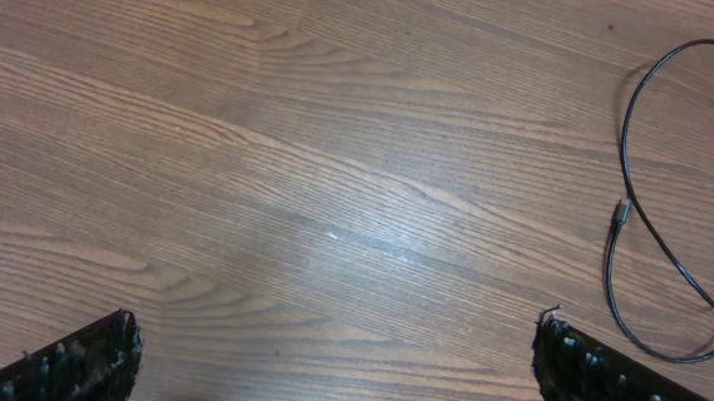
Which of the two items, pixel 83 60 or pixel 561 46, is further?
pixel 561 46

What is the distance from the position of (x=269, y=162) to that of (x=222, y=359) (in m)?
0.20

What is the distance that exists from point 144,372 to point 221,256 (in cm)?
12.9

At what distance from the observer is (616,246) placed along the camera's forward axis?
46.1cm

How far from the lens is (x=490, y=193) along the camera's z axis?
45.1 centimetres

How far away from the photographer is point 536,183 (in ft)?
1.51

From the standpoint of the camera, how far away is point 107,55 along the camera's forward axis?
1.377 ft

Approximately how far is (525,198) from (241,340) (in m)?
0.33

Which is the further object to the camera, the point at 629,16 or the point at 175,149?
the point at 629,16

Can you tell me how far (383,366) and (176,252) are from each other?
236 mm

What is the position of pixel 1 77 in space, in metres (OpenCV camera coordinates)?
(-0.367, -0.128, 0.403)

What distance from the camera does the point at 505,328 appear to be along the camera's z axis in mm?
431

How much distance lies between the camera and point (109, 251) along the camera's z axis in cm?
39.3

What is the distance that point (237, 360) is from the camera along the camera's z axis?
1.291 ft

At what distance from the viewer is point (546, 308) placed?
0.44 m

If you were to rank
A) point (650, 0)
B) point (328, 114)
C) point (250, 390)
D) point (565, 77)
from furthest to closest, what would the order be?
point (650, 0), point (565, 77), point (328, 114), point (250, 390)

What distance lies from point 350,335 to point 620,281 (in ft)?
0.99

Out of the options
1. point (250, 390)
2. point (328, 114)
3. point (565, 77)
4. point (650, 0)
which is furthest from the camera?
point (650, 0)

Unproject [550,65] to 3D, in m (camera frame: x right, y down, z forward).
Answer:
(0.228, -0.159, 0.484)

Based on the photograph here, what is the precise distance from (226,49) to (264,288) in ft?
0.85

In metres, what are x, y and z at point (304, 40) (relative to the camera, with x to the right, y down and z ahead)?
(-0.059, -0.179, 0.450)

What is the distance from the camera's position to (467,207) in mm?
445
